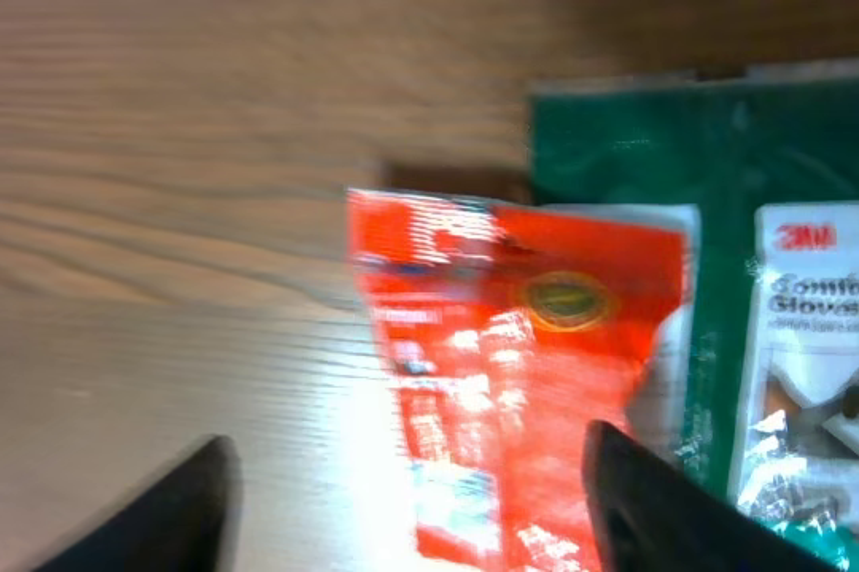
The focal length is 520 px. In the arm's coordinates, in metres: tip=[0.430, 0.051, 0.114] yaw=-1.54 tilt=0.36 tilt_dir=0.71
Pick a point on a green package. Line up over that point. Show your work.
Green package: at (722, 286)
Where the gripper would land: (456, 350)
Error right in the picture ≈ 0.088 m
Error up in the picture ≈ 0.020 m
Picture right, in the arm's axes = (cos(yaw), sin(yaw)) = (cos(-1.54), sin(-1.54)) = (0.031, -1.000)
Picture up, in the arm's axes = (-sin(yaw), cos(yaw)) = (1.000, 0.031)
Move = error right × picture right + error up × picture up = 0.088 × (0.031, -1.000) + 0.020 × (1.000, 0.031) = (0.023, -0.087) m
New position = tip + move = (0.430, 0.051) + (0.023, -0.087) = (0.453, -0.036) m
Distance to move = √(0.023² + (-0.087)²) = 0.090 m
Lined up before moving (within 0.02 m)? 0.090 ≥ 0.02, so no
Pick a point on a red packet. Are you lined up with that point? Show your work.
Red packet: at (514, 350)
Where the gripper would land: (456, 350)
Error right in the picture ≈ 0.019 m
Error up in the picture ≈ 0.002 m
Picture right, in the arm's axes = (cos(yaw), sin(yaw)) = (cos(-1.54), sin(-1.54)) = (0.031, -1.000)
Picture up, in the arm's axes = (-sin(yaw), cos(yaw)) = (1.000, 0.031)
Move = error right × picture right + error up × picture up = 0.019 × (0.031, -1.000) + 0.002 × (1.000, 0.031) = (0.003, -0.019) m
New position = tip + move = (0.430, 0.051) + (0.003, -0.019) = (0.433, 0.032) m
Distance to move = √(0.003² + (-0.019)²) = 0.019 m
Lined up (within 0.02 m)? 0.019 < 0.02, so yes
